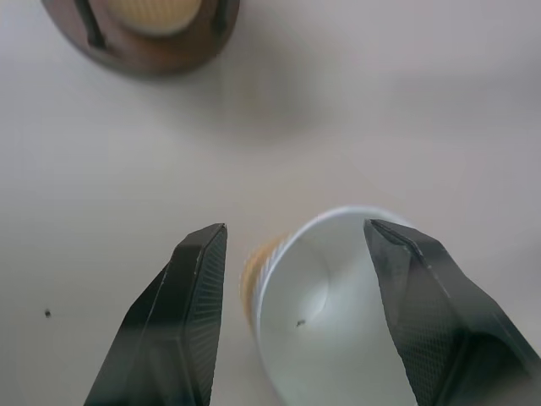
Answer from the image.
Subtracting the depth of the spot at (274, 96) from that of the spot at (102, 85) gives -2.7 centimetres.
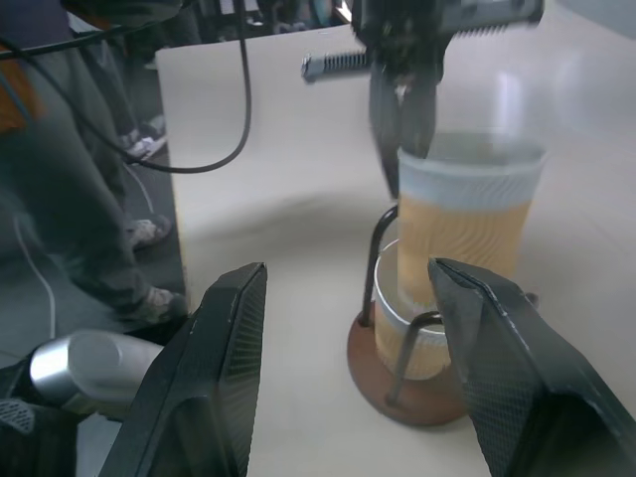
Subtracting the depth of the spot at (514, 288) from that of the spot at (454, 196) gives 9.3 centimetres.
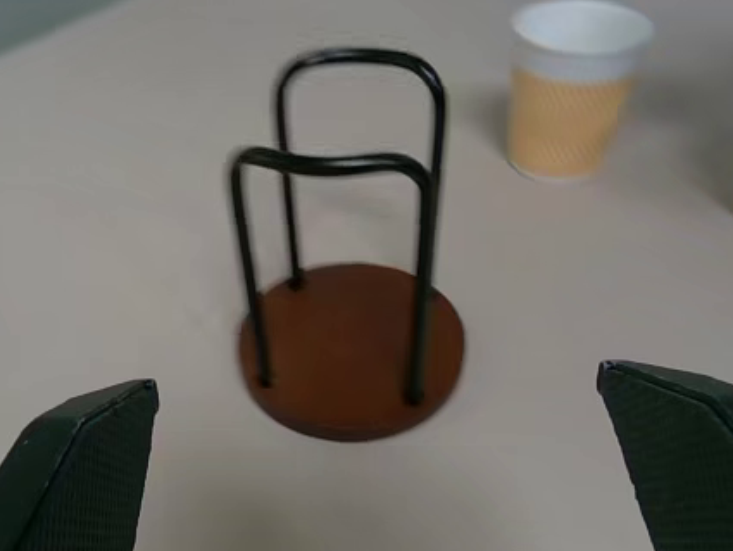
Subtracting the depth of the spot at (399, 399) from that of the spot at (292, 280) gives 5.0 centimetres.
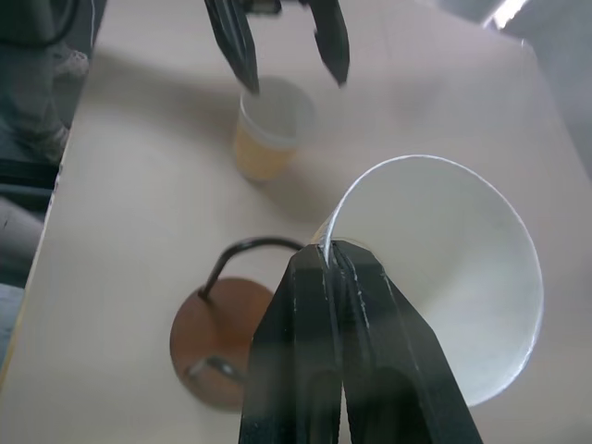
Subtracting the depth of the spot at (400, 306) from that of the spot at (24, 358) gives 18.9 centimetres.
